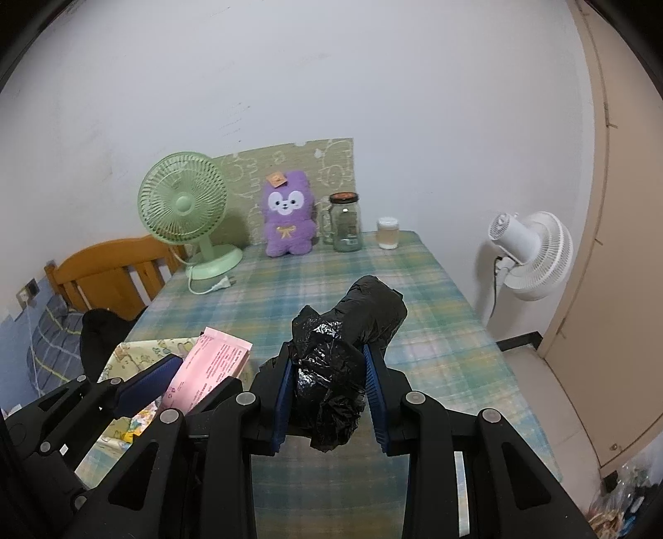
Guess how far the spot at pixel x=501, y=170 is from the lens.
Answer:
approx. 622 millimeters
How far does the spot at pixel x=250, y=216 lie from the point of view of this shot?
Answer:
approx. 696 millimeters
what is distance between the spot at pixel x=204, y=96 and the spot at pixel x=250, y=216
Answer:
approx. 389 millimeters
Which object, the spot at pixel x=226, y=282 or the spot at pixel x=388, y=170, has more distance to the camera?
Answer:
the spot at pixel x=388, y=170
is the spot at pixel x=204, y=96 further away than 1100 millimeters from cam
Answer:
no
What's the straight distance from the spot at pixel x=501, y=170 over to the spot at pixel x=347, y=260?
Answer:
approx. 600 millimeters
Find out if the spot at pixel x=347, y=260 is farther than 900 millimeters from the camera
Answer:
no
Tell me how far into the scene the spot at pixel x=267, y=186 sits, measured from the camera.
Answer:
approx. 616 millimeters
